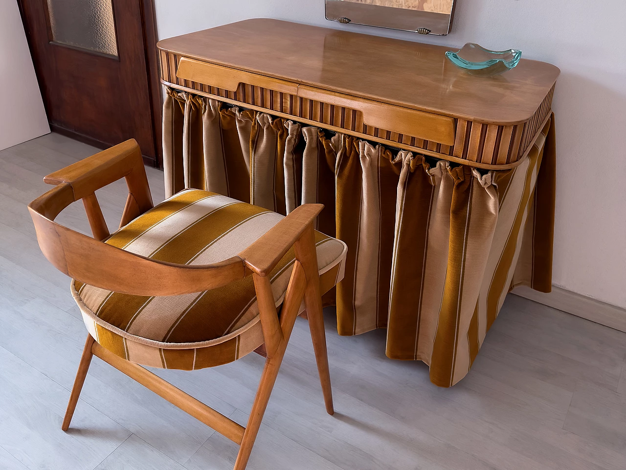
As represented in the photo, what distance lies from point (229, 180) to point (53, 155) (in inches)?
65.0

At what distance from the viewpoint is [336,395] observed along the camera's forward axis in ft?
4.83

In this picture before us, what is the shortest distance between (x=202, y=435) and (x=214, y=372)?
0.23 meters

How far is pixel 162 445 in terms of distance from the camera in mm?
1324

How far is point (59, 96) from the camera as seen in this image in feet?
9.54

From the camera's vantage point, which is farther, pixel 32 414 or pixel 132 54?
pixel 132 54

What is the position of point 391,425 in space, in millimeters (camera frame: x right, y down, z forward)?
(216, 523, 1391)

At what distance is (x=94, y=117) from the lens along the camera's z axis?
2.81 metres

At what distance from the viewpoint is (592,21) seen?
1369 mm

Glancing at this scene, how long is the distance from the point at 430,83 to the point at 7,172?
232 cm

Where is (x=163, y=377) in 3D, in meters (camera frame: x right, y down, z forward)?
(-0.45, 0.43, 1.52)

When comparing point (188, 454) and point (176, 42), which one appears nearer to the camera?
point (188, 454)

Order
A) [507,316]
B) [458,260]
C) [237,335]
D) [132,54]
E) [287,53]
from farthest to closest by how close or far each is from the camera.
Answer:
[132,54], [507,316], [287,53], [458,260], [237,335]

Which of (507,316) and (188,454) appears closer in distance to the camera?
(188,454)

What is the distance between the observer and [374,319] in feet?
5.21

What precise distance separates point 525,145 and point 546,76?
302 millimetres

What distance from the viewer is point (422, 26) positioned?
1.57 meters

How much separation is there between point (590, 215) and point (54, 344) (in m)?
1.77

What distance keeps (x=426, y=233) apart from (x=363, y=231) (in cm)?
17

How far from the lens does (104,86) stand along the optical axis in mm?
2656

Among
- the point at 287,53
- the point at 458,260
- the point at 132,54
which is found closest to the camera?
the point at 458,260

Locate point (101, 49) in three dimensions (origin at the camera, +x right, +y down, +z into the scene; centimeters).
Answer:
(-107, -94, 256)

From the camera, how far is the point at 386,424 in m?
1.39
